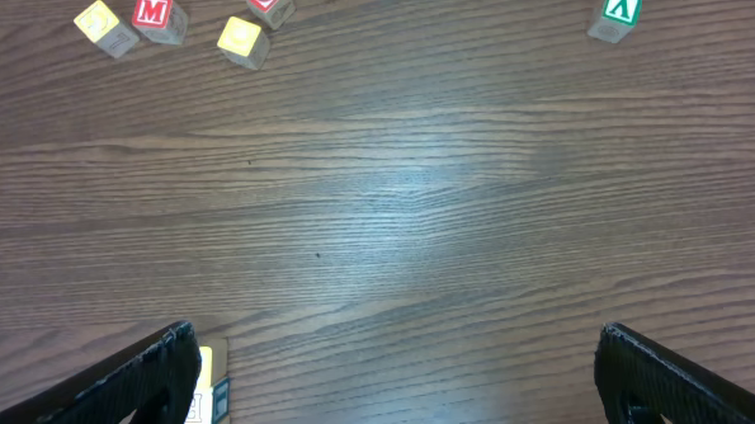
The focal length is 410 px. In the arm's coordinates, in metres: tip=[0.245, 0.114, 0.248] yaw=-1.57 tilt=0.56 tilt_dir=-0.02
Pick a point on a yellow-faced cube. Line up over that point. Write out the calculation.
Yellow-faced cube: pixel (244, 45)
Spot straight below the gripper: (392, 273)
Error right in the picture ≈ -0.127 m
Error up in the picture ≈ 0.192 m
Picture right, in the arm's axes = (cos(yaw), sin(yaw)) = (cos(-1.57), sin(-1.57)) = (0.001, -1.000)
Picture up, in the arm's axes = (-sin(yaw), cos(yaw)) = (1.000, 0.001)
Move = error right × picture right + error up × picture up = -0.127 × (0.001, -1.000) + 0.192 × (1.000, 0.001) = (0.192, 0.127) m
Goal = tip + move = (0.245, 0.114) + (0.192, 0.127) = (0.437, 0.241) m
Length of the move = √(0.192² + 0.127²) = 0.230 m
Already lined up (within 0.02 m)? 0.230 ≥ 0.02, so no
